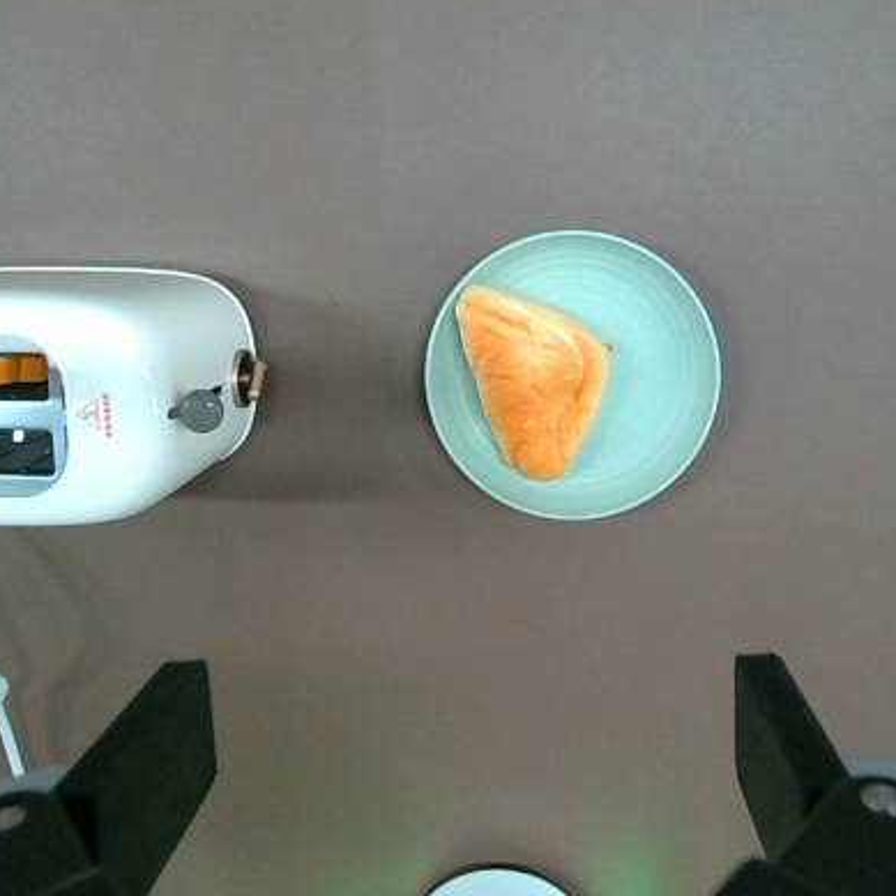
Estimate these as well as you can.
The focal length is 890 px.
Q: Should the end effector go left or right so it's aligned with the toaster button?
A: Left.
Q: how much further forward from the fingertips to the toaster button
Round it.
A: 33 cm.
